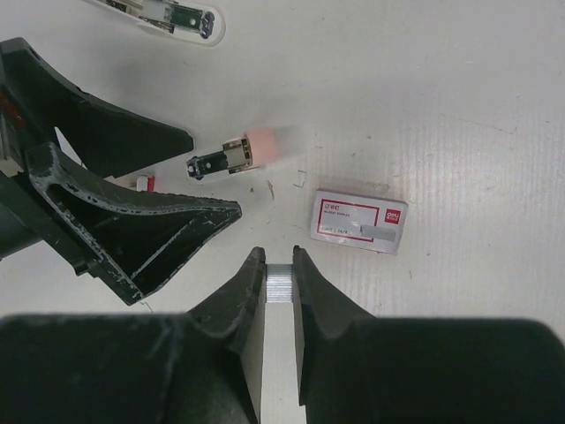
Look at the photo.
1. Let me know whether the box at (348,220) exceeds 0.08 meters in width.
No
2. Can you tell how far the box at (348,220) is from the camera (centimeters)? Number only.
25.6
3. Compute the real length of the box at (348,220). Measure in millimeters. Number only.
66
